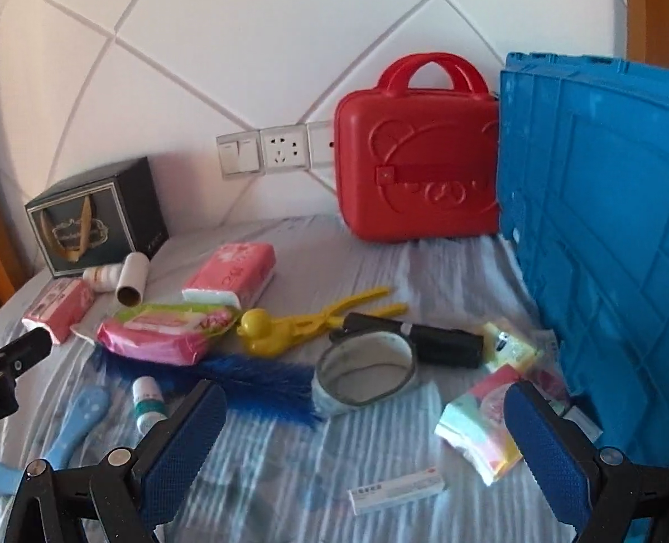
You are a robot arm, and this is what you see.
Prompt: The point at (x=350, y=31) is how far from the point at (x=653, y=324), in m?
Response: 0.593 meters

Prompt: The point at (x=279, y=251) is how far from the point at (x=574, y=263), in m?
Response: 0.444 meters

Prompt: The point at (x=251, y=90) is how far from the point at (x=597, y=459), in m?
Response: 0.640 meters

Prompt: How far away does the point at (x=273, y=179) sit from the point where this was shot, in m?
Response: 0.629 meters

